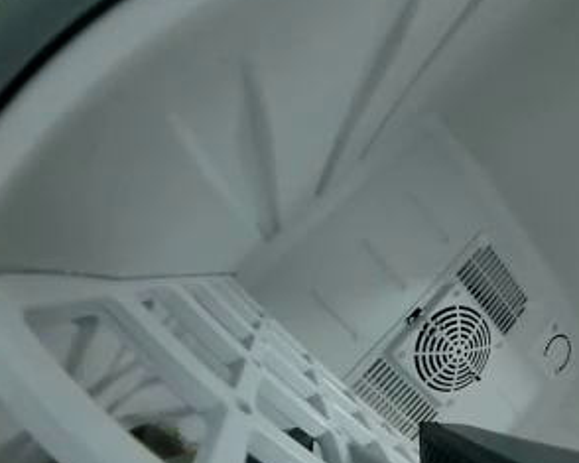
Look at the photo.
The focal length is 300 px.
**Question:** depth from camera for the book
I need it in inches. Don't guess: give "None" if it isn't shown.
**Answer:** None

